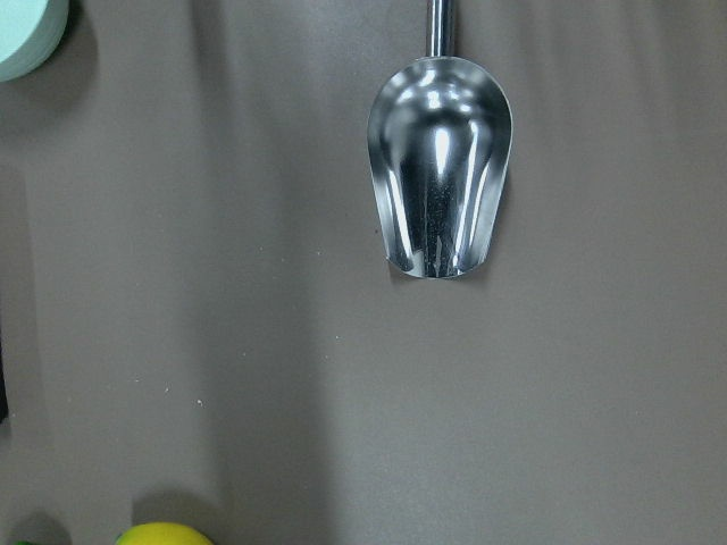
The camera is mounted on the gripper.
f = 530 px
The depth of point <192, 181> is 40.0 centimeters.
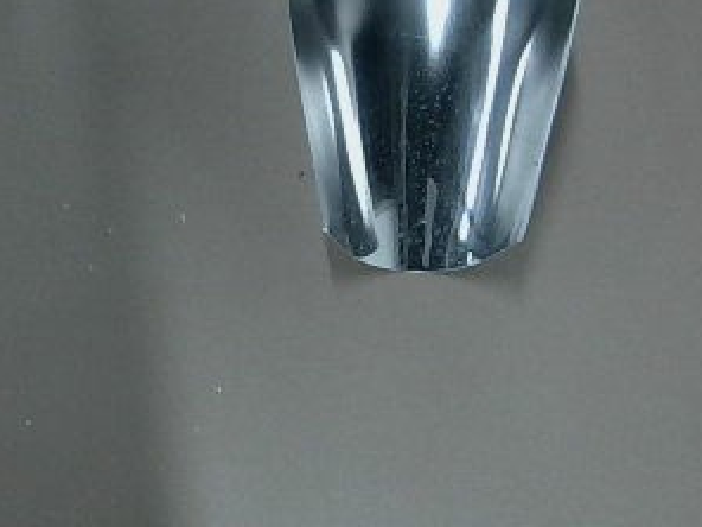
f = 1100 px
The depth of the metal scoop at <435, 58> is 36.7 centimeters.
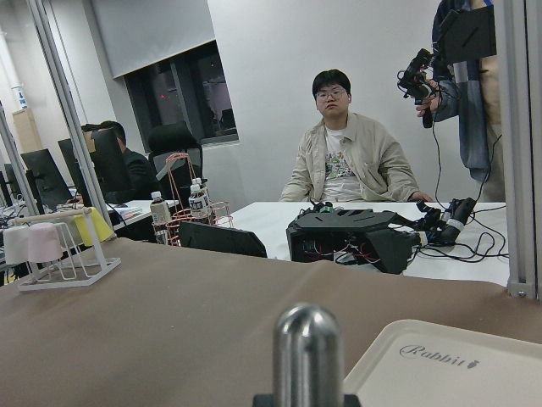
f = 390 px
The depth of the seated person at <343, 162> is 204.0 centimeters.
